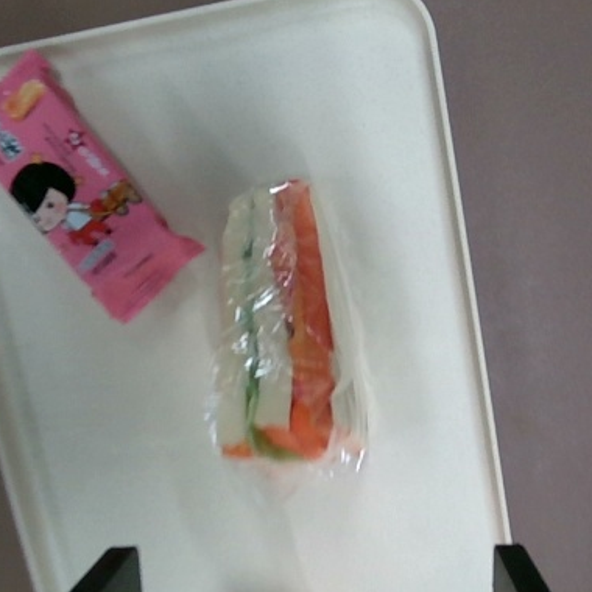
(1) To get my fingers lined up with the pink snack pack at [27, 133], which way and how far do I move sideways? A rough figure will do. Write numbers in words.
Solution: Left: fourteen centimetres.
(2) Up or down in my own frame, to aim at the pink snack pack at [27, 133]?
Solution: Up.
(3) How far does the hand need to go straight ahead to be even with the pink snack pack at [27, 133]? A rough figure will do. Write numbers in words.
Solution: Fourteen centimetres.
